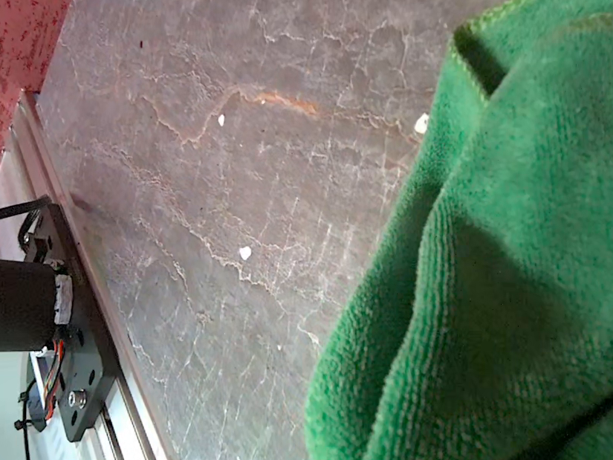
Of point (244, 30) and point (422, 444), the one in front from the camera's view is point (422, 444).
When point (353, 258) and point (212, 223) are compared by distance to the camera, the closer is point (353, 258).
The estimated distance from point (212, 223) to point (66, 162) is 25.4 cm.
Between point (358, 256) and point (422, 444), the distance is 12.7 cm.
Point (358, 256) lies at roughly 20.7 cm from the camera.
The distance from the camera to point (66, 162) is 48.1 cm.
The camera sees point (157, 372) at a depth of 31.4 cm.
